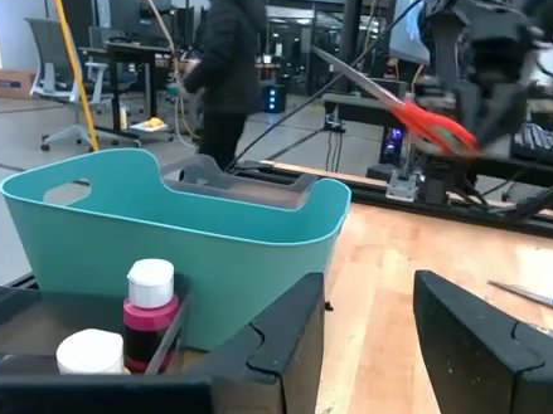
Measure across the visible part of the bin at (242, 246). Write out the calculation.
Actual size ~ 23.5 cm
Edges: (15, 225), (322, 272)
Size in pixels = sqrt((322 - 15)**2 + (272 - 225)**2) = 311 px
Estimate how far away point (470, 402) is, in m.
0.073
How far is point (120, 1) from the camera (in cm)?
351.5
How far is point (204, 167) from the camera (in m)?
0.611
